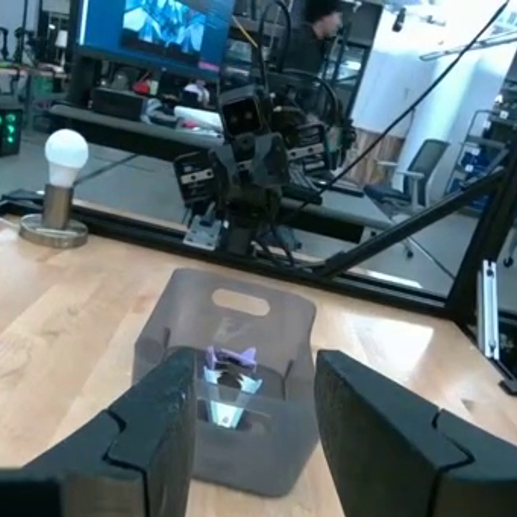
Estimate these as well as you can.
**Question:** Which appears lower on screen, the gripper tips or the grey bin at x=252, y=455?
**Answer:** the grey bin at x=252, y=455

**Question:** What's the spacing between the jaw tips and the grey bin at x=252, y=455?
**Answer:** 23.1 cm

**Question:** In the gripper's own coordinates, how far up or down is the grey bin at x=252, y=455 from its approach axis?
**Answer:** down by 16.2 cm

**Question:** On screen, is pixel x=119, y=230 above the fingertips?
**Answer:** yes

